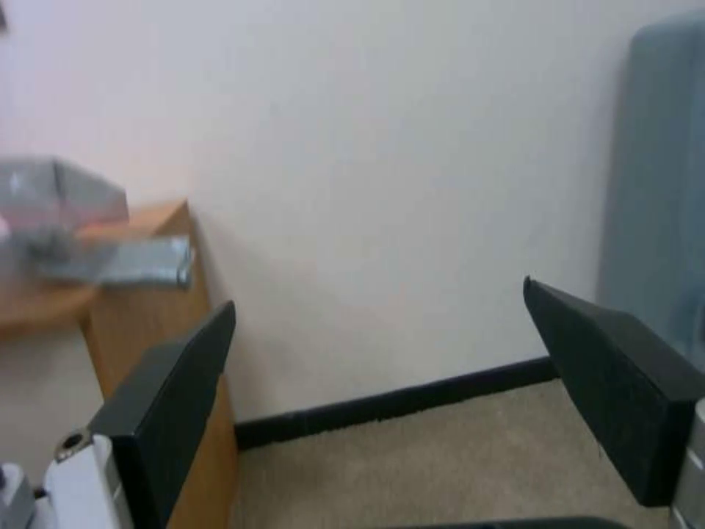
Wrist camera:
- depth from camera for pixel (50, 79)
(in m)
- 0.582 m.
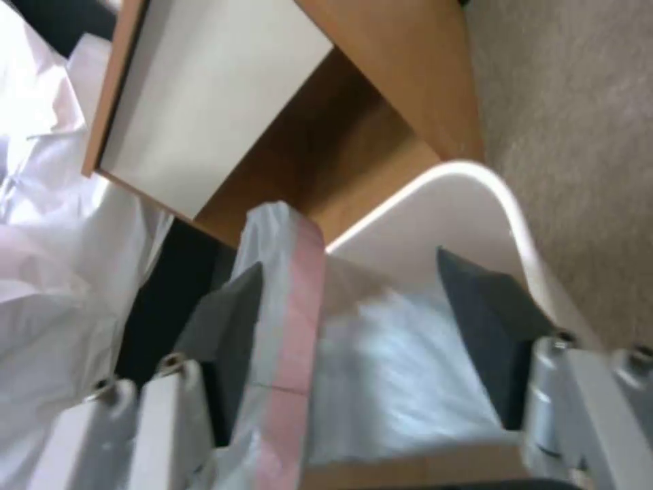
- depth from camera for pixel (609, 201)
(in m)
- 0.348 m.
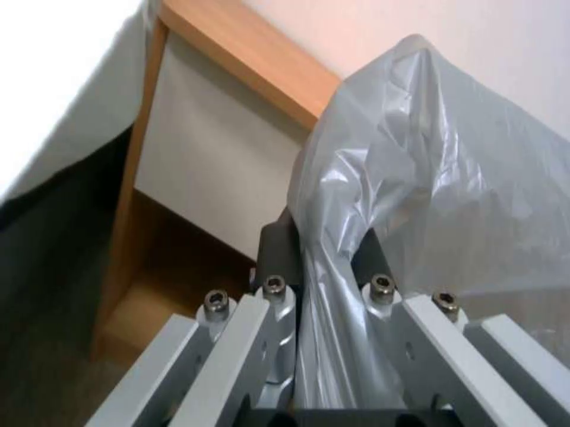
- depth from camera for pixel (233, 161)
(in m)
- 0.313 m.
